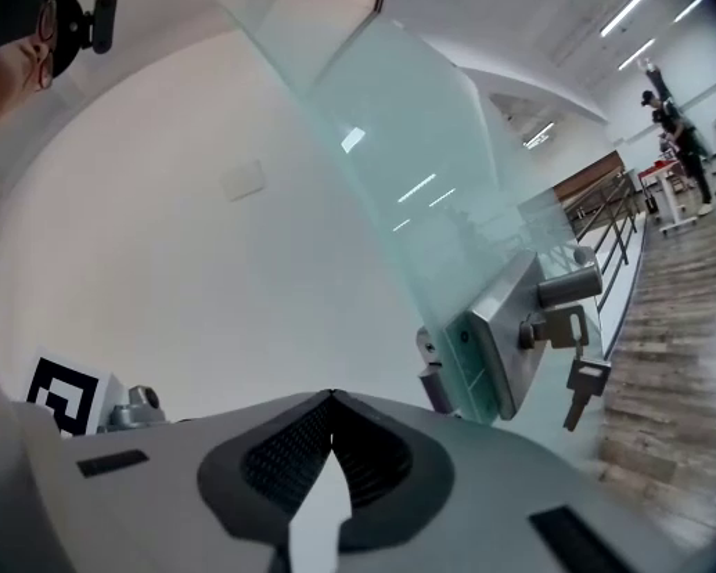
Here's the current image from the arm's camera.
distance to the spot at column 166, row 166 minus distance to the spot at column 140, row 330 ... 5.6 centimeters.
distance from camera to the spot at column 403, row 294 ... 47.8 centimeters.
lens-to-spot at column 146, row 327 distance ... 33.3 centimeters.
the spot at column 193, row 385 depth estimate ... 34.4 centimeters.
camera range to the spot at column 187, row 229 ... 38.4 centimeters.
the spot at column 316, row 309 depth (from camera) ... 42.9 centimeters.
distance the spot at column 140, row 330 to the spot at column 146, row 327 ... 2.0 centimeters.
